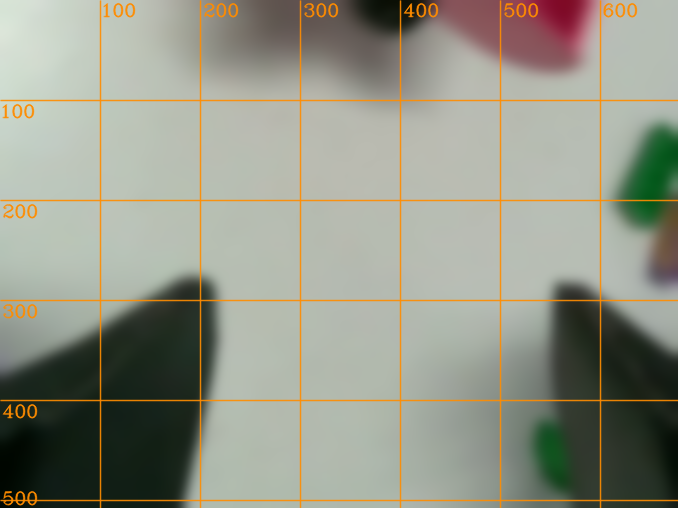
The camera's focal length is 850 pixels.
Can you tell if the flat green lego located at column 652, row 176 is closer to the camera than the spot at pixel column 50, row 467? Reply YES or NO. NO
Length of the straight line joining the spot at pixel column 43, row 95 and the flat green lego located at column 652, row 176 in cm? 37.7 cm
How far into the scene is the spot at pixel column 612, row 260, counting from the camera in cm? 52.2 cm
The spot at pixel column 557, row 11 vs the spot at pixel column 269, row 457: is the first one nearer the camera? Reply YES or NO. YES
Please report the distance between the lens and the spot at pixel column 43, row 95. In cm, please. 29.7 cm
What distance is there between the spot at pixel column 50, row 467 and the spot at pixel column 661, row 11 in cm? 53.1 cm
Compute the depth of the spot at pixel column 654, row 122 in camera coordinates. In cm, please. 53.6 cm
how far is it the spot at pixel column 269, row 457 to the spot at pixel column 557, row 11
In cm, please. 22.2 cm
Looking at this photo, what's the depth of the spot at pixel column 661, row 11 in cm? 52.8 cm
